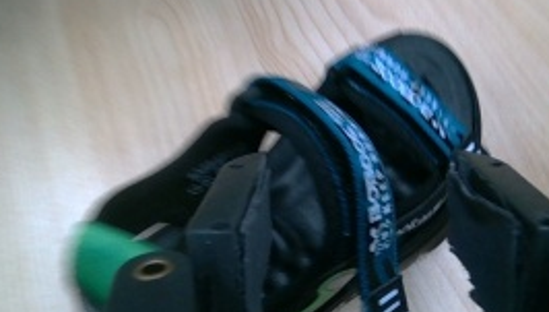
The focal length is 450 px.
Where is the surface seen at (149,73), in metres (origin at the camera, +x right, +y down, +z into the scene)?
(-0.063, -0.043, 0.239)

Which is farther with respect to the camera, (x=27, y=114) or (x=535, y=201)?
(x=27, y=114)

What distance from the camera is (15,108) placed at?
0.232m

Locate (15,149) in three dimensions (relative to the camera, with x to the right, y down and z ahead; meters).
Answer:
(-0.120, -0.003, 0.223)

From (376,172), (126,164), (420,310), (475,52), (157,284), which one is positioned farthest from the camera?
(475,52)

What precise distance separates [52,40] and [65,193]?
0.294 ft

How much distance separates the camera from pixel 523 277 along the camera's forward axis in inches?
2.67

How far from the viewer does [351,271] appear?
0.141 metres

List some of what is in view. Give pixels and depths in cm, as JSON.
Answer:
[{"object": "strap", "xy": [364, 178], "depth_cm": 11.9}]

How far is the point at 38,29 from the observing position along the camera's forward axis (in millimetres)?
253

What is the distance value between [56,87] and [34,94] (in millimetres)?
11

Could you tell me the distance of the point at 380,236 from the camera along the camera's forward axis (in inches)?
5.23

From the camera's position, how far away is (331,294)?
5.48 inches

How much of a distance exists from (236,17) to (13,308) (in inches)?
6.84

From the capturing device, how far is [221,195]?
8.2cm

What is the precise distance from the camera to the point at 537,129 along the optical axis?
0.220m

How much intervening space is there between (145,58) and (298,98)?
0.449ft
